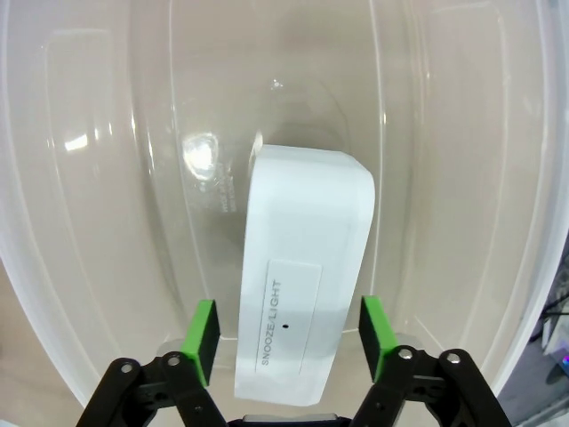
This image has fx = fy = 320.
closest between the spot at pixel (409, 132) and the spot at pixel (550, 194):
the spot at pixel (550, 194)
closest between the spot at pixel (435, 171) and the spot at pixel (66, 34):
the spot at pixel (66, 34)
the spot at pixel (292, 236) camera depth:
11.9 cm
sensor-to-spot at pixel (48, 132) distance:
10.3 cm
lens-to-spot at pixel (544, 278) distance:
10.4 cm
